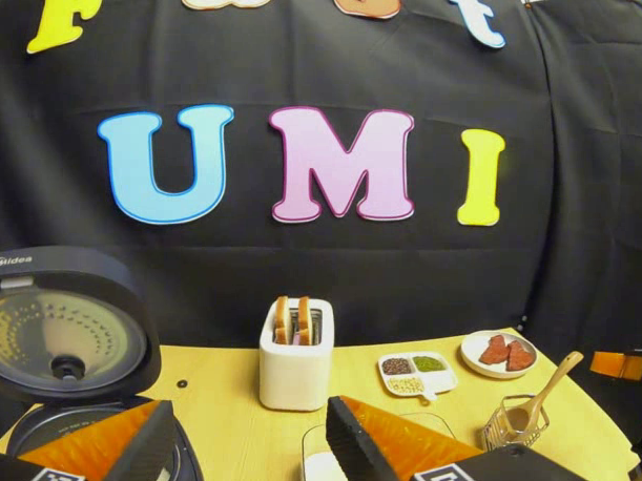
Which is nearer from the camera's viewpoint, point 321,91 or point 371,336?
point 321,91

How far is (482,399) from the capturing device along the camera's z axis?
0.54 meters

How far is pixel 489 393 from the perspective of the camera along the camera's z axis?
0.56m

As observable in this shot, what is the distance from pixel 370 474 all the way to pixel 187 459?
0.29 m

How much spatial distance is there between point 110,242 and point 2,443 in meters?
0.61

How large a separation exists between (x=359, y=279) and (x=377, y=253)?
0.09 meters

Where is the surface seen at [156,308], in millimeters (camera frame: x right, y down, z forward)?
(-409, 196, 754)

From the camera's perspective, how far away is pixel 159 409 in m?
0.12

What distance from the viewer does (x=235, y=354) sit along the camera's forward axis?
726 millimetres

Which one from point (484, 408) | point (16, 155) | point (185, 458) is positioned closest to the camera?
point (185, 458)

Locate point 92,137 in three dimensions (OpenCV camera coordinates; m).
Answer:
(-0.559, -0.311, 0.669)

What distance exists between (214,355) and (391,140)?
28.59 inches

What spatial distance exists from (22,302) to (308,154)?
2.217 feet

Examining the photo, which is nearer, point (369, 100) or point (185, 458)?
point (185, 458)

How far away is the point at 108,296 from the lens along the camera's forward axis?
0.796ft

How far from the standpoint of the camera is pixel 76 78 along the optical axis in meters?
0.61

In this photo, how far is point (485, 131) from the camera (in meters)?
0.82

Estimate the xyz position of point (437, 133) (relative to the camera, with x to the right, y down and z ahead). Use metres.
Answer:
(0.315, -0.310, 0.802)

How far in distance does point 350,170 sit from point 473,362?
57.5cm

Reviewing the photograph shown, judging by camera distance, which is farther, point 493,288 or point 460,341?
point 493,288

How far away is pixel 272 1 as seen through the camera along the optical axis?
677 millimetres

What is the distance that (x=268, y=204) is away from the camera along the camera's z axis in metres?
0.77

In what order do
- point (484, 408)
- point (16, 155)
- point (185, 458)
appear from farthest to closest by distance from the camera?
point (16, 155), point (484, 408), point (185, 458)
